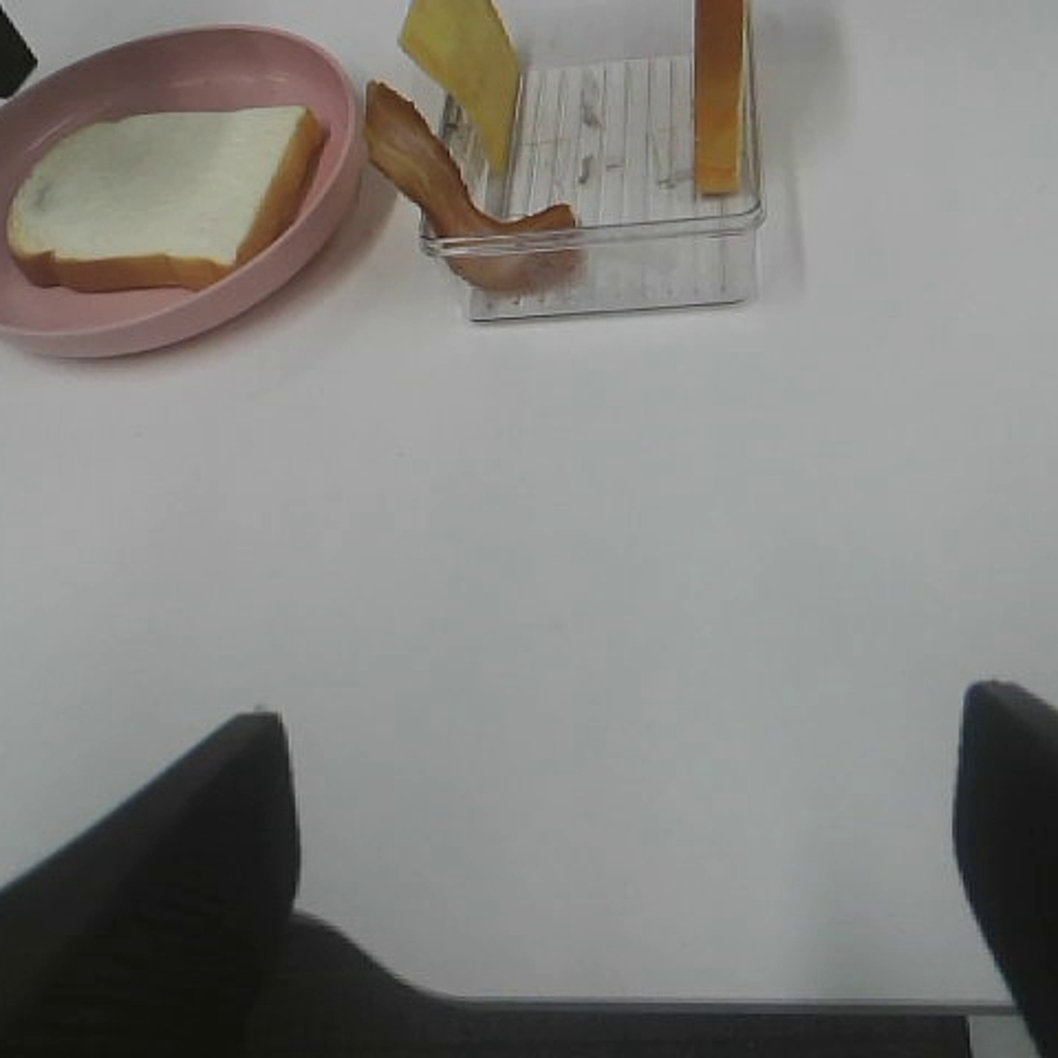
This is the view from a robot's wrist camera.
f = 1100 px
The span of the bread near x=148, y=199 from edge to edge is 131 mm.
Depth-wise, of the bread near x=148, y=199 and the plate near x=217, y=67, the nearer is the bread.
